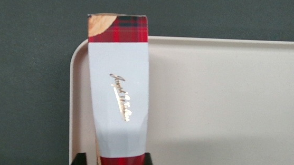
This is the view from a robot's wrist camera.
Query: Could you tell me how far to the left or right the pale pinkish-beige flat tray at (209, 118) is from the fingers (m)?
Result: right: 0.102
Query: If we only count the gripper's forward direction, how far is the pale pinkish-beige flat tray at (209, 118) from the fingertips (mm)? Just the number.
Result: 59
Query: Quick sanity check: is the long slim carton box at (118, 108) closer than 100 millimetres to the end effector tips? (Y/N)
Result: Y.
